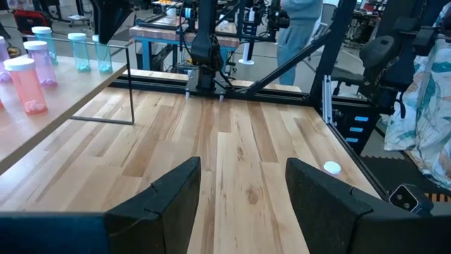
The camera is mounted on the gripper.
What's the planar correction from the current tool axis to the pink bottle at [21, 66]?
A: 24.3 cm to the left; 3.4 cm down
B: 24.3 cm to the right; 3.4 cm up
C: 24.3 cm to the left; 3.4 cm up
D: 24.3 cm to the right; 3.4 cm down
C

how far ahead along the gripper direction is the pink bottle at [21, 66]
A: 16.6 cm
B: 4.0 cm
C: 8.1 cm
D: 34.0 cm
A

